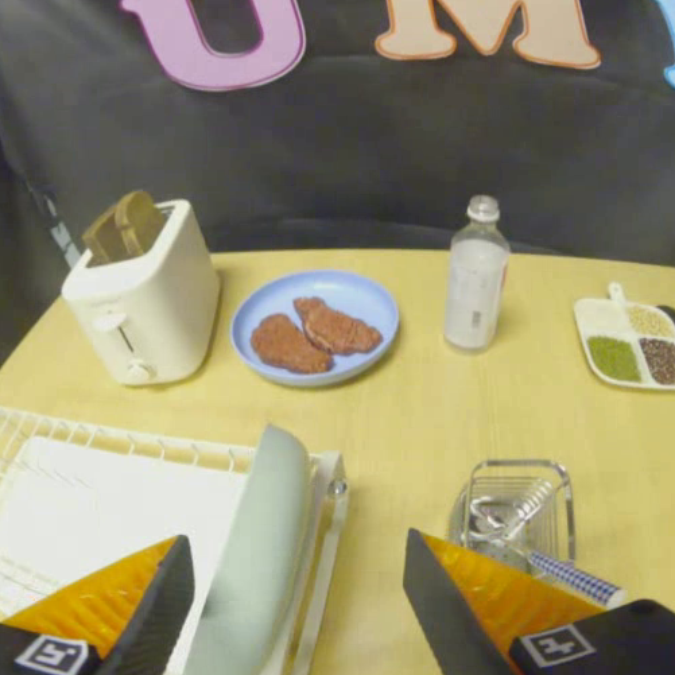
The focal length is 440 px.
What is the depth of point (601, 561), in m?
0.293
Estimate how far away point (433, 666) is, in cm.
26.7
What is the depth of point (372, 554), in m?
0.349
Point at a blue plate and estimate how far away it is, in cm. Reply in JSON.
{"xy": [356, 297], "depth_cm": 59.0}
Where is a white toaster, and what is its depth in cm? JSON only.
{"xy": [140, 301], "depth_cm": 44.6}
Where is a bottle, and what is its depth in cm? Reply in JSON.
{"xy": [476, 247], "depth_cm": 40.4}
